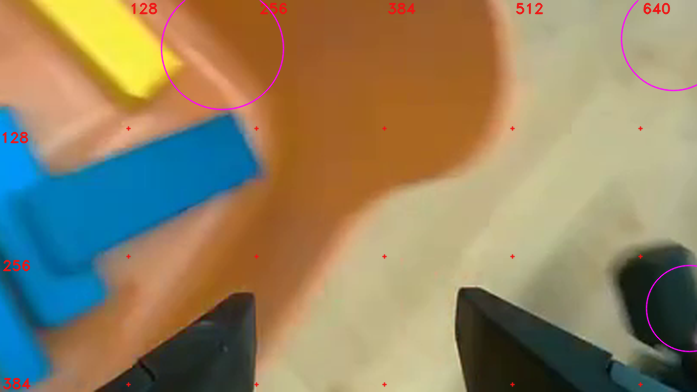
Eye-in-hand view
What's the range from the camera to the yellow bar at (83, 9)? 19.8 cm
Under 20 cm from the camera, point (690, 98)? no
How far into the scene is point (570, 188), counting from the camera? 35.9 cm
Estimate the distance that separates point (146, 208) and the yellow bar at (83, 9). 7.8 cm
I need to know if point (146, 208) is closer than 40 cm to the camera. yes
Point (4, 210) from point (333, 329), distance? 14.6 cm
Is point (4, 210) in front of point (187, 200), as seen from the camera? yes
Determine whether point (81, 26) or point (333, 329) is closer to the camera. point (81, 26)
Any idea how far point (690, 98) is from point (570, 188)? 16.5 cm
